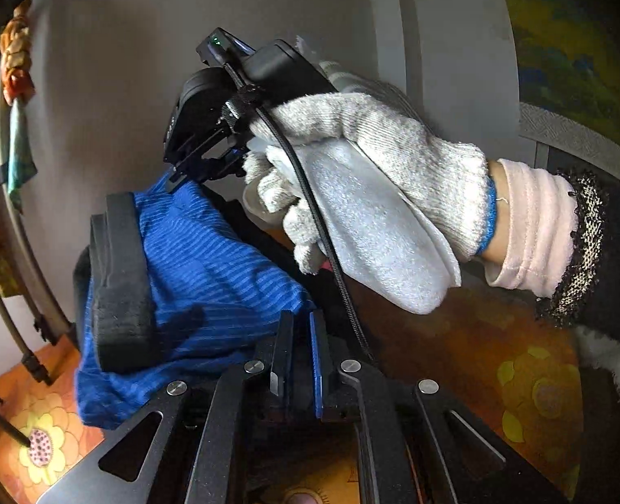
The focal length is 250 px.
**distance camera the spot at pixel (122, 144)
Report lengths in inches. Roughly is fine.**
10 inches

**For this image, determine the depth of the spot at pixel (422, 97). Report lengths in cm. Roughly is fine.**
86 centimeters

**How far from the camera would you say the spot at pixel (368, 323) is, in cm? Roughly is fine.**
28 centimeters

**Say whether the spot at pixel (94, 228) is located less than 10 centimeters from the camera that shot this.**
no

